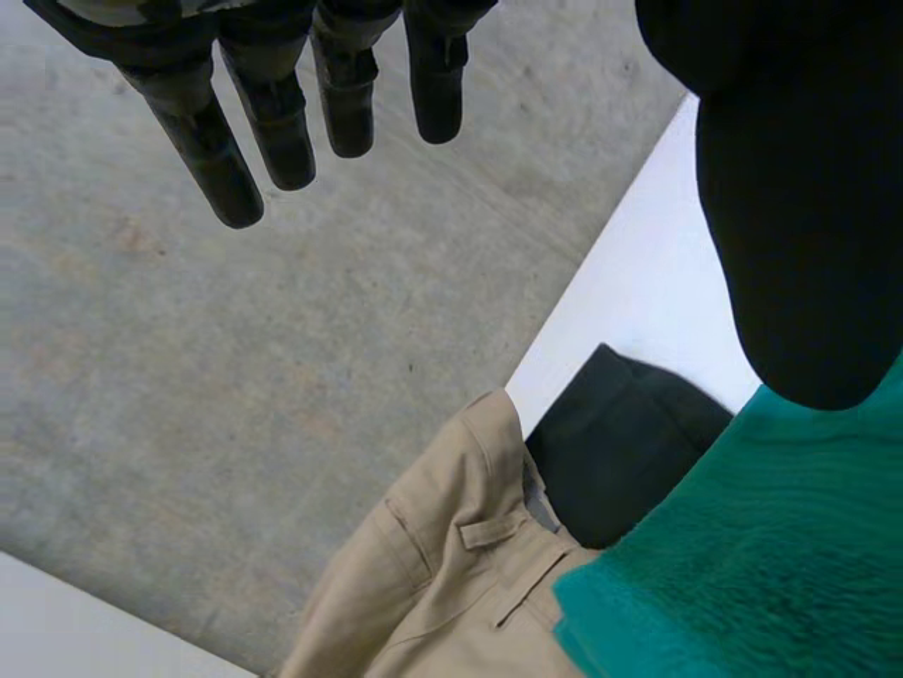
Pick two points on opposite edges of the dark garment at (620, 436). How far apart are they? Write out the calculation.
Actual span: about 10.7 cm
Opposite edges: (557, 513), (673, 374)
Span in pixels = sqrt((673 - 557)^2 + (513 - 374)^2) = 181 px
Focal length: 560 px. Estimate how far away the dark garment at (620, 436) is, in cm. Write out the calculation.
Depth = focal length * actual span / span in pixels = 560 * 10.7 / 181 = 33.1 cm
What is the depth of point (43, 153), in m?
0.526
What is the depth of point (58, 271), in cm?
53.3
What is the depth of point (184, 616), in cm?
56.9
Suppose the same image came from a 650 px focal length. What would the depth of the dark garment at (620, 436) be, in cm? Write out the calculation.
Depth = focal length * actual span / span in pixels = 650 * 10.7 / 181 = 38.4 cm
